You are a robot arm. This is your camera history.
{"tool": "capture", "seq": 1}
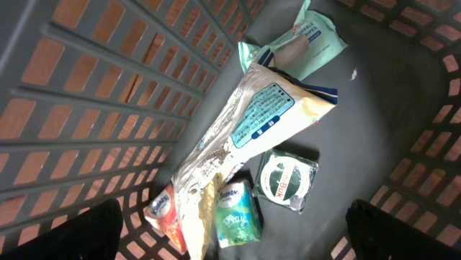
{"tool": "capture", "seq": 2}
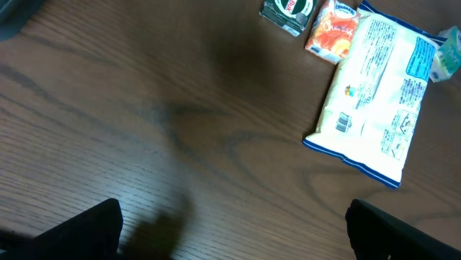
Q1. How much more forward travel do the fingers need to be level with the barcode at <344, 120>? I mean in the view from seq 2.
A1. 0.200 m

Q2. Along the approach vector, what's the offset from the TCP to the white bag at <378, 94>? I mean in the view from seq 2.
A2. 0.218 m

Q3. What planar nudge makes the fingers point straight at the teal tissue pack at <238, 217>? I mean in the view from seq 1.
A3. 0.008 m to the right, 0.145 m down

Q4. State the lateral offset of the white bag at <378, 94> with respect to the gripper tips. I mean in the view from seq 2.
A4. 0.189 m to the right

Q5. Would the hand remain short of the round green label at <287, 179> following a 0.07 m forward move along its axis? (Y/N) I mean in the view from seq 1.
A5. Y

